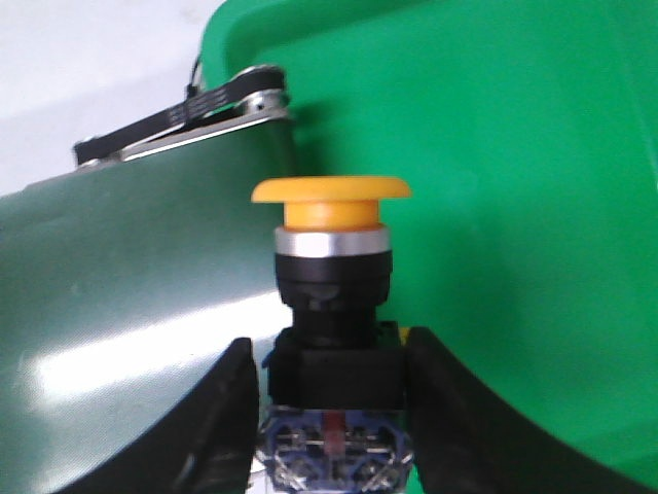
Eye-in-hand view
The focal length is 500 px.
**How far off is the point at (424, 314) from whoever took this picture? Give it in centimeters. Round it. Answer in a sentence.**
The distance from the camera to the point at (424, 314) comes out to 29 centimeters.

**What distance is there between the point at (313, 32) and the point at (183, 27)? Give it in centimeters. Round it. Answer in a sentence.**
The estimated distance from the point at (183, 27) to the point at (313, 32) is 8 centimeters.

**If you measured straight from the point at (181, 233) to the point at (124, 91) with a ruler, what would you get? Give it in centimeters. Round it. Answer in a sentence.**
The distance of the point at (181, 233) from the point at (124, 91) is about 13 centimeters.

